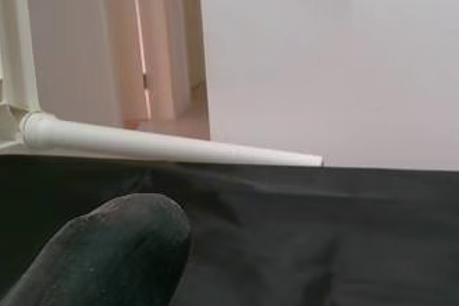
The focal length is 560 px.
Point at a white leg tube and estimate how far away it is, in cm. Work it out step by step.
Pixel: (43, 131)
Opposite edges: (21, 128), (321, 161)
Size in pixels = sqrt((321 - 21)^2 + (161 - 128)^2) = 302 px
Actual size: about 36.8 cm
Distance = focal length * actual size / size in pixels = 560 * 36.8 / 302 = 68.2 cm
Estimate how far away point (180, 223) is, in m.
0.097
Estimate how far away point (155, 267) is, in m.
0.085
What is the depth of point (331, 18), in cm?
66.8
